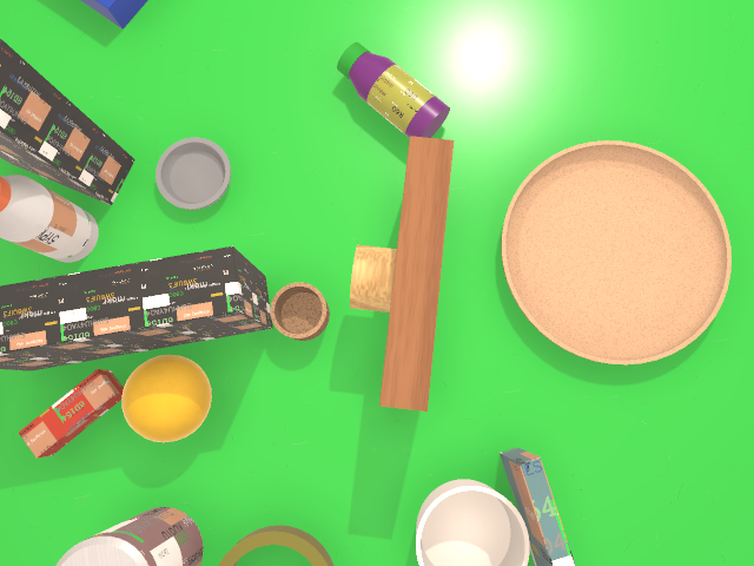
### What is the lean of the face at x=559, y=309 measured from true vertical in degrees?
90

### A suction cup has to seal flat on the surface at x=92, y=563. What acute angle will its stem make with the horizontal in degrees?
90

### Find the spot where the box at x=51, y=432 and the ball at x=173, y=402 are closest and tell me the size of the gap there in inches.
0.4

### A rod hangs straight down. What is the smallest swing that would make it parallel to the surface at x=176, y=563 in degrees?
0

